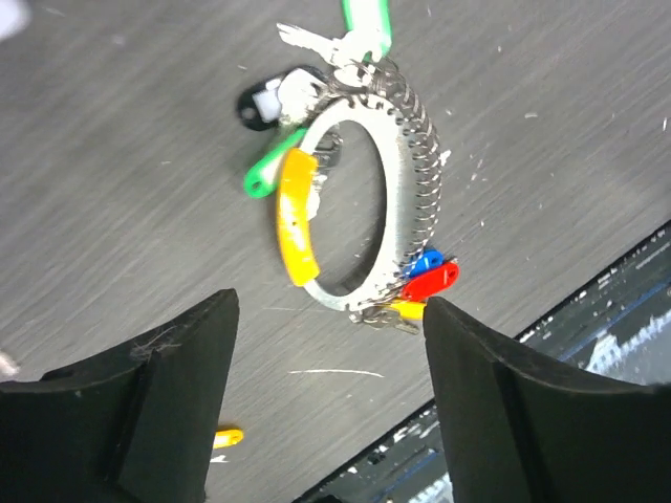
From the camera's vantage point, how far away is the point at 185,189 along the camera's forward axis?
0.706ft

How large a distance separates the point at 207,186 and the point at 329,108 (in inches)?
3.03

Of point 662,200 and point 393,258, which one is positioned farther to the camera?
point 662,200

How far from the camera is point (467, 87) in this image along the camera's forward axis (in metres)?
0.239

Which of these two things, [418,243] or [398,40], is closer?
[398,40]

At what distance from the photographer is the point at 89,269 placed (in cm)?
21.9

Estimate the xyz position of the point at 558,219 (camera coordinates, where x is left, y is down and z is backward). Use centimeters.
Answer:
(-16.9, -2.6, -31.0)

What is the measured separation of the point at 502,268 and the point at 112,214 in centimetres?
26.8

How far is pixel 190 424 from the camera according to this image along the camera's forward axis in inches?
3.86

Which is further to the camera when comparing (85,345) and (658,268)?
(658,268)

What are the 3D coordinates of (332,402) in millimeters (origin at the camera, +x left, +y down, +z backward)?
(3, 119, -326)

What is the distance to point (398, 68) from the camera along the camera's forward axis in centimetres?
22.1

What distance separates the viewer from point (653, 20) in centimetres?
25.7

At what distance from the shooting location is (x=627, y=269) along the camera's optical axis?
36.5 centimetres

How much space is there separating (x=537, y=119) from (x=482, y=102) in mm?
46

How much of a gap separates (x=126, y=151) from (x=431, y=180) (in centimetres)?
17.2

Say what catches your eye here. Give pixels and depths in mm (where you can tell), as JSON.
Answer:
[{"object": "black-tagged key", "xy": [255, 104], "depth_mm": 206}, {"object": "grey tabletop", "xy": [126, 157], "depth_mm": 200}, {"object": "green-tagged key", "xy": [267, 173], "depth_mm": 213}, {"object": "yellow-tagged key", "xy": [297, 215], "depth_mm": 227}, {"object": "keyring", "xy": [414, 157]}]

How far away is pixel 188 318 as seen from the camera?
4.40 inches
